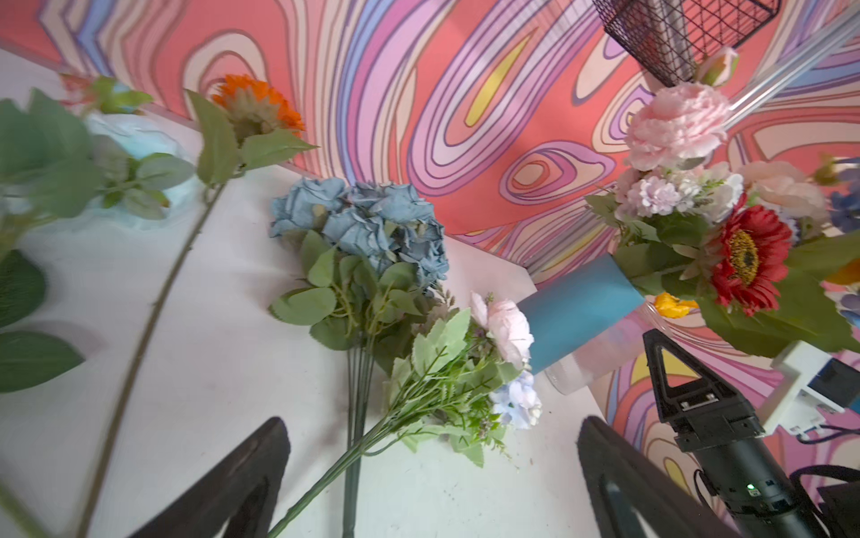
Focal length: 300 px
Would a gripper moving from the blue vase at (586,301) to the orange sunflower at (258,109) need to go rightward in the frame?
No
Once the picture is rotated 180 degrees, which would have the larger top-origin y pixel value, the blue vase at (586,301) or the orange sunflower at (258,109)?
The orange sunflower
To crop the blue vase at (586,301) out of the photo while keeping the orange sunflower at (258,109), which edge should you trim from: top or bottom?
Bottom
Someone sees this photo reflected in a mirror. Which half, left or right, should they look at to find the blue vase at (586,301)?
Left
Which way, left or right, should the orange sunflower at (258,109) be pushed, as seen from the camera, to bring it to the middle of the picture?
Right
